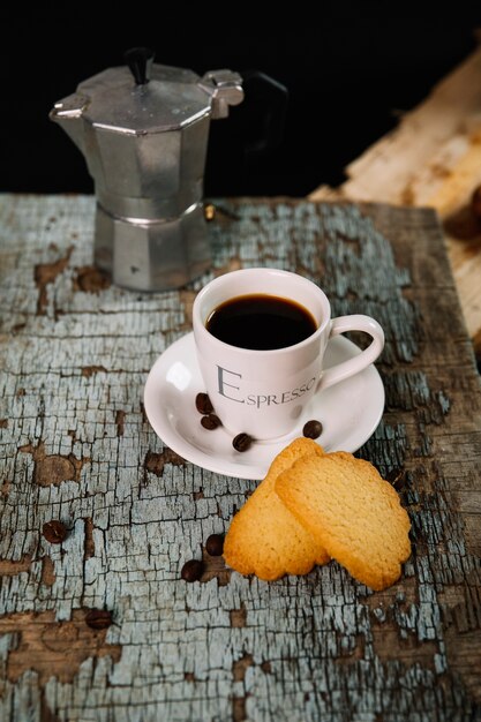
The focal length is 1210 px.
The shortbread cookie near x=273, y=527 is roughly 0.048 m across.
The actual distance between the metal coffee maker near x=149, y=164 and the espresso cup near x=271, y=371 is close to 0.157 m.
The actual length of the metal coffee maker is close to 0.136 m.
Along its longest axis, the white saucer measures 0.123 m.
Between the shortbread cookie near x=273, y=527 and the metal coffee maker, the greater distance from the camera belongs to the metal coffee maker.
